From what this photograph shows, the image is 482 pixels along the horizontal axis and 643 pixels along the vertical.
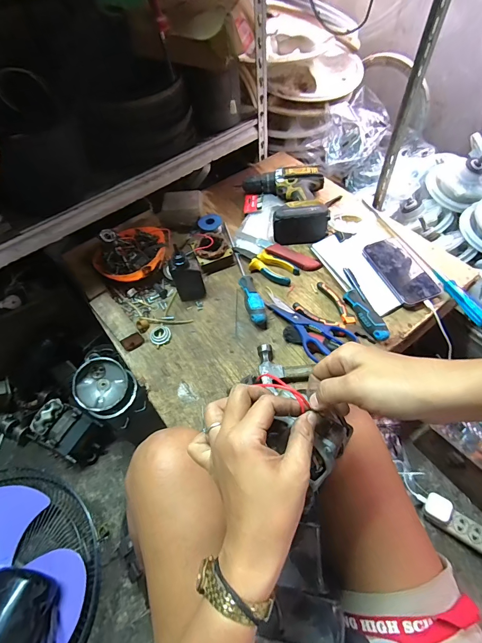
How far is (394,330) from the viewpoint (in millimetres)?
617

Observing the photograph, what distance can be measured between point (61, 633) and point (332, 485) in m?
0.605

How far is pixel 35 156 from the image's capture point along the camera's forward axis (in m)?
0.654

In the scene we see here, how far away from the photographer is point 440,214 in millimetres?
837

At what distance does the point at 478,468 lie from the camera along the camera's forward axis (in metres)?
0.673

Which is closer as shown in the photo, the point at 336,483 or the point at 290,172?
the point at 336,483

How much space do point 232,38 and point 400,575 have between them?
35.00 inches

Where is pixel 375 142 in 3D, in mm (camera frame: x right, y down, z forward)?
(380, -507, 957)

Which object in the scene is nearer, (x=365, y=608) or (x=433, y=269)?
(x=365, y=608)

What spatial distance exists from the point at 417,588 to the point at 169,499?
29.6 cm

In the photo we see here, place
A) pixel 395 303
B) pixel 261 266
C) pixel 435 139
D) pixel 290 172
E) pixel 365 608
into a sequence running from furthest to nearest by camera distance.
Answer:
1. pixel 435 139
2. pixel 290 172
3. pixel 261 266
4. pixel 395 303
5. pixel 365 608

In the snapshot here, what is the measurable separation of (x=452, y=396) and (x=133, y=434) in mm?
814

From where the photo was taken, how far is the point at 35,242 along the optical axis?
2.394 ft

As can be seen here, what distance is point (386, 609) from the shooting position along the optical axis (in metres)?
0.369

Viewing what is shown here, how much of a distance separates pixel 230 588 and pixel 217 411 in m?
0.126

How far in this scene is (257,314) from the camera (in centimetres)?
62.1

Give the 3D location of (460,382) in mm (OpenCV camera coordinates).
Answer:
(142, 40, 219)

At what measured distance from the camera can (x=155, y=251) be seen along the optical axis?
69.8cm

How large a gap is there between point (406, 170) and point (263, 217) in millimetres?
450

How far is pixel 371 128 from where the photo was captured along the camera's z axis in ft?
3.103

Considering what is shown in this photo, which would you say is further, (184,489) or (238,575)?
(184,489)

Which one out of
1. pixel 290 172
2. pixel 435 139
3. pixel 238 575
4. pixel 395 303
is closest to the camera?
pixel 238 575

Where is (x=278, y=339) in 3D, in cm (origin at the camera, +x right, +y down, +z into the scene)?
(7.0, 3.4, 62.3)
